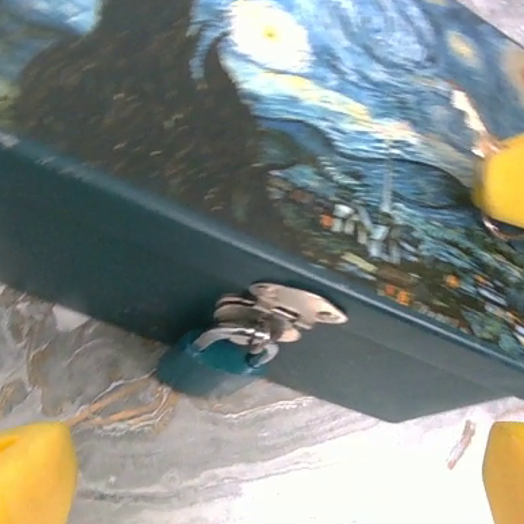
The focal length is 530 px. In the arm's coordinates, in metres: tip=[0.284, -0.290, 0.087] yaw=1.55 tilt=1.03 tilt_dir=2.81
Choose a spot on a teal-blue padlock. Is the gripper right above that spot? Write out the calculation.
Teal-blue padlock: at (212, 361)
Going straight down, the gripper lands at: (162, 486)
Offset right in the image ≈ 0.002 m
Offset up in the image ≈ 0.029 m
Image right, in the arm's axes = (cos(yaw), sin(yaw)) = (cos(1.55), sin(1.55)) = (0.021, 1.000)
Image up, in the arm's axes = (-sin(yaw), cos(yaw)) = (-1.000, 0.021)
Move = offset right × image right + offset up × image up = 0.002 × (0.021, 1.000) + 0.029 × (-1.000, 0.021) = (-0.029, 0.003) m
Target = tip + move = (0.284, -0.290) + (-0.029, 0.003) = (0.255, -0.287) m
Length of the move = √((-0.029)² + 0.003²) = 0.029 m
Lined up (within 0.02 m)? 0.029 ≥ 0.02, so no
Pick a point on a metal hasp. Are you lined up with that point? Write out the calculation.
Metal hasp: at (285, 311)
Going straight down, the gripper lands at: (162, 486)
Offset right in the image ≈ 0.008 m
Offset up in the image ≈ 0.032 m
Image right, in the arm's axes = (cos(yaw), sin(yaw)) = (cos(1.55), sin(1.55)) = (0.021, 1.000)
Image up, in the arm's axes = (-sin(yaw), cos(yaw)) = (-1.000, 0.021)
Move = offset right × image right + offset up × image up = 0.008 × (0.021, 1.000) + 0.032 × (-1.000, 0.021) = (-0.032, 0.009) m
Target = tip + move = (0.284, -0.290) + (-0.032, 0.009) = (0.252, -0.281) m
Length of the move = √((-0.032)² + 0.009²) = 0.033 m
Lined up (within 0.02 m)? 0.033 ≥ 0.02, so no
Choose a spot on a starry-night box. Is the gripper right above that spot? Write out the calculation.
Starry-night box: at (278, 91)
Going straight down, the gripper lands at: (162, 486)
Offset right in the image ≈ -0.004 m
Offset up in the image ≈ 0.079 m
Image right, in the arm's axes = (cos(yaw), sin(yaw)) = (cos(1.55), sin(1.55)) = (0.021, 1.000)
Image up, in the arm's axes = (-sin(yaw), cos(yaw)) = (-1.000, 0.021)
Move = offset right × image right + offset up × image up = -0.004 × (0.021, 1.000) + 0.079 × (-1.000, 0.021) = (-0.079, -0.002) m
Target = tip + move = (0.284, -0.290) + (-0.079, -0.002) = (0.205, -0.292) m
Length of the move = √((-0.079)² + (-0.002)²) = 0.079 m
Lined up (within 0.02 m)? 0.079 ≥ 0.02, so no
